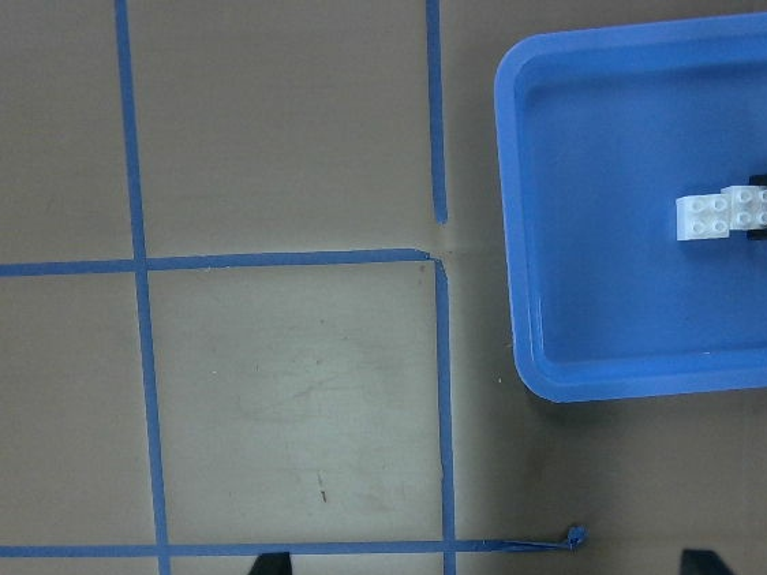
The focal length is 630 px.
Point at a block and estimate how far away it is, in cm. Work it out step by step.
Position in the image: (702, 215)
Opposite edges: (677, 217), (729, 217)
Apparent span = 729 - 677 = 52 px
Real span ≈ 3.7 cm
Depth = focal length * real span / apparent span = 630 * 3.7 / 52 = 44.8 cm
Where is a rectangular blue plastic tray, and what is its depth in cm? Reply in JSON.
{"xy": [623, 122], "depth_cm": 47.8}
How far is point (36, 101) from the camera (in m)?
0.50
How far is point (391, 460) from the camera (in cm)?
51.6
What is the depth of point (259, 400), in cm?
51.5
